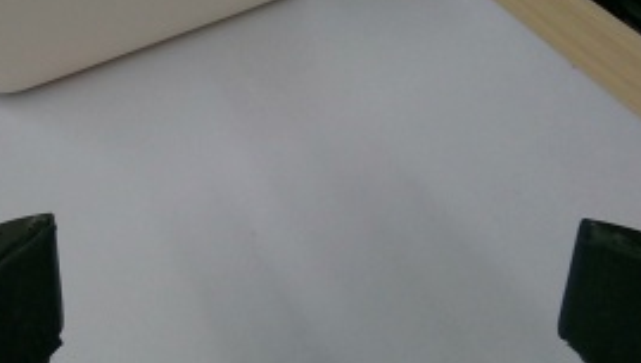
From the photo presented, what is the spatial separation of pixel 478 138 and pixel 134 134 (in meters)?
0.201

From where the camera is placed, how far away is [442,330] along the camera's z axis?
246 millimetres

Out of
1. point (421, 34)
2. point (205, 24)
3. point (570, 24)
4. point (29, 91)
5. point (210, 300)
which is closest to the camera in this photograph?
point (210, 300)

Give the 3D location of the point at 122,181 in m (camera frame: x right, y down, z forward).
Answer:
(-0.108, 0.000, 0.271)

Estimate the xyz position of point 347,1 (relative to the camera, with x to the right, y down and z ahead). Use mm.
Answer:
(18, -128, 375)

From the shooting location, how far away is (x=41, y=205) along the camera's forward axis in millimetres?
257

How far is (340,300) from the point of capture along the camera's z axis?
248mm

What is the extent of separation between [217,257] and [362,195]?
85 mm

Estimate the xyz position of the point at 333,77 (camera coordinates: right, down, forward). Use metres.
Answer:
(0.007, -0.066, 0.332)

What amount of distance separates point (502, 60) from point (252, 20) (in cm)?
16.8

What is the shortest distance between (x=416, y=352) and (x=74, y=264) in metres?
0.168

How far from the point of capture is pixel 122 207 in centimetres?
26.3

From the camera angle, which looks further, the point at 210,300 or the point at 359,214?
the point at 359,214

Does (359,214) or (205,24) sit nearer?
(359,214)

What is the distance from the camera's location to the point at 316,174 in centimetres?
28.8

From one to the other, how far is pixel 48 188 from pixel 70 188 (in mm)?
12

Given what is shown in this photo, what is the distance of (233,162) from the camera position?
0.940 feet

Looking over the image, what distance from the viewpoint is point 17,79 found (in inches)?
11.11

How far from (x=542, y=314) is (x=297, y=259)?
0.118m

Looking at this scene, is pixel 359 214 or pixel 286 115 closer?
pixel 359 214

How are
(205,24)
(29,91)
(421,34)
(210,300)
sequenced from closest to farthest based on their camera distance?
(210,300), (29,91), (205,24), (421,34)

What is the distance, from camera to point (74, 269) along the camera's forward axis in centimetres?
24.0

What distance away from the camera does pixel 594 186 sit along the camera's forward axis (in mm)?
304
